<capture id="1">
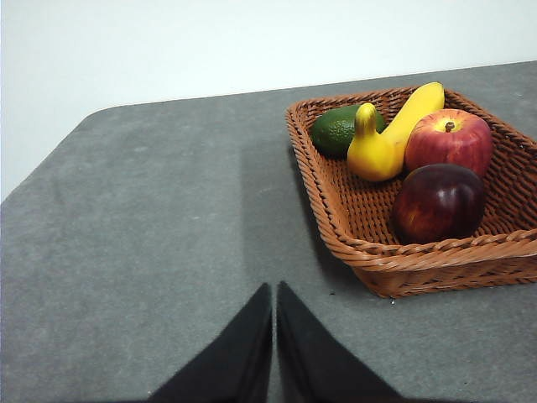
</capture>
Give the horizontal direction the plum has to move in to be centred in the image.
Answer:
Left
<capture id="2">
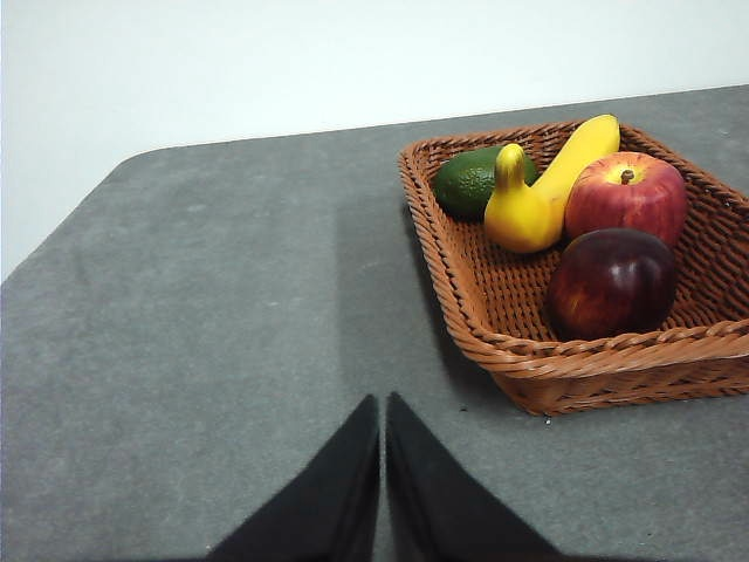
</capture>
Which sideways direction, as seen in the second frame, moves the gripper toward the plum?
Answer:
Right
